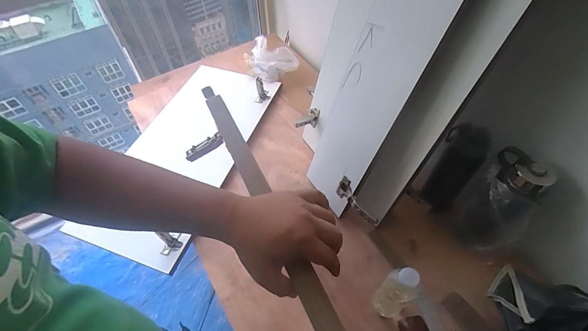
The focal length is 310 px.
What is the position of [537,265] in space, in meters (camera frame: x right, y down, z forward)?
(0.524, 0.215, 0.672)

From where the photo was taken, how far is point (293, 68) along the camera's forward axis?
1.085 meters

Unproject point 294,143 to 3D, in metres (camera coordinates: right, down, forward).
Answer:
(0.002, -0.065, 0.935)

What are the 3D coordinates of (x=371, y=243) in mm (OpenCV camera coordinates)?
(182, 183, 738)

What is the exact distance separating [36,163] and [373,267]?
0.626 metres

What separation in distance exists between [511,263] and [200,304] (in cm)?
108.6

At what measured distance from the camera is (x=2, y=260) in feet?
0.633

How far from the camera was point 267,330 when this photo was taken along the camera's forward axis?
2.075 ft

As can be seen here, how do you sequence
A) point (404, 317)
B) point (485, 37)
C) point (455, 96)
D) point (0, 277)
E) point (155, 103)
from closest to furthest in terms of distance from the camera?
point (0, 277) → point (485, 37) → point (455, 96) → point (404, 317) → point (155, 103)

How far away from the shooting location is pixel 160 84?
44.93 inches

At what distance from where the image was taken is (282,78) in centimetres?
107.3

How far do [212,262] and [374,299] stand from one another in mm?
372

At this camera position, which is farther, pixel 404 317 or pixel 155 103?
pixel 155 103

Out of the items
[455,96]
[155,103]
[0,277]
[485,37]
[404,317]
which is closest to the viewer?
[0,277]

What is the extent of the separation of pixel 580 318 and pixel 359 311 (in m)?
0.359

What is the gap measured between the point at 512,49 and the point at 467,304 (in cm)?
49.6

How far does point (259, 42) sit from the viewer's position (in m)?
1.082

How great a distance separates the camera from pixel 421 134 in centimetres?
55.2

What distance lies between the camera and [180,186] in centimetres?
37.8

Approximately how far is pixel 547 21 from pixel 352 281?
561 mm

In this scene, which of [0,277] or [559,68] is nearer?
[0,277]

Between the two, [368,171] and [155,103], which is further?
[155,103]

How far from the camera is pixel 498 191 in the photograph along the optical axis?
580 mm
